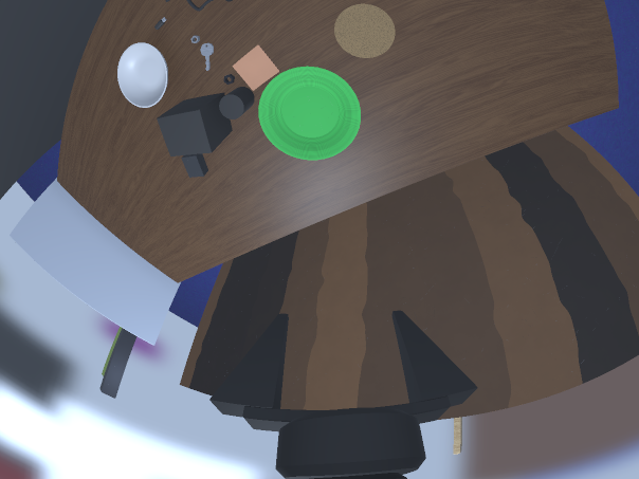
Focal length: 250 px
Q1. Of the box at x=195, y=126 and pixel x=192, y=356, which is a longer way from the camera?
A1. Pixel x=192, y=356.

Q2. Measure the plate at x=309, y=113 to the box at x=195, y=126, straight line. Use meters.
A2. About 0.184 m.

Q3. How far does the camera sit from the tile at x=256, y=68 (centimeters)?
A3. About 31.9 cm.

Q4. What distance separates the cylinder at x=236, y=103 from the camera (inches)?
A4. About 12.8 in.

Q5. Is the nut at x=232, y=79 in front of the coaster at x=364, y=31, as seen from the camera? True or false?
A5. False.

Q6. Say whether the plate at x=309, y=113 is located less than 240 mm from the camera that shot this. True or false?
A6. False.

